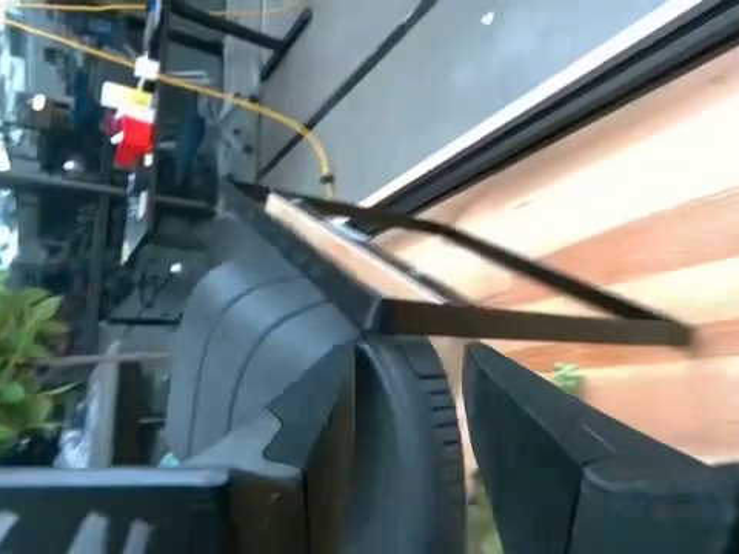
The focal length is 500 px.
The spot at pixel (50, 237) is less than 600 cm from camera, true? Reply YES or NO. YES
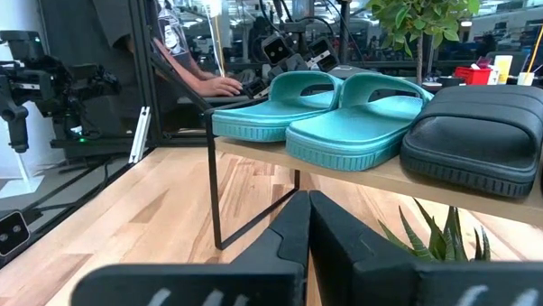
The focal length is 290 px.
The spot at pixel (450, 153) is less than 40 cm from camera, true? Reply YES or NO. YES
